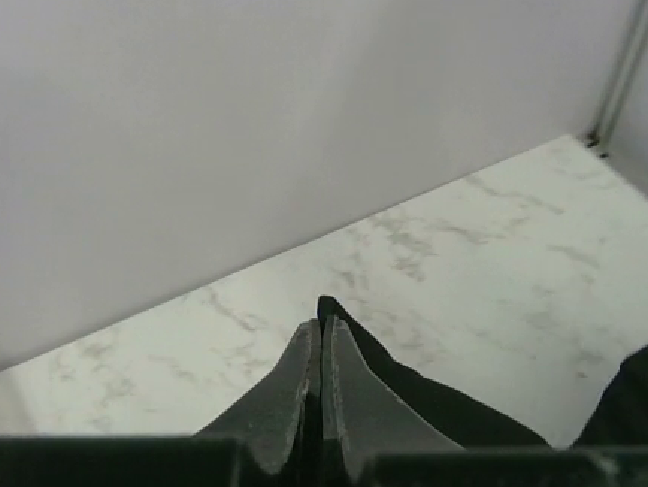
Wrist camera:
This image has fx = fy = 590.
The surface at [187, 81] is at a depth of fifty-nine centimetres.
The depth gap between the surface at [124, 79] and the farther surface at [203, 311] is twenty-one centimetres.
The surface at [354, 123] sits seventy-two centimetres from the camera.
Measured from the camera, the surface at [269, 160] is seventy centimetres away.
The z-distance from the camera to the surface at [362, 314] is seventy-five centimetres.
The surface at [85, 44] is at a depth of fifty-two centimetres.
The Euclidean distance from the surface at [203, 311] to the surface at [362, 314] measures twenty-one centimetres.
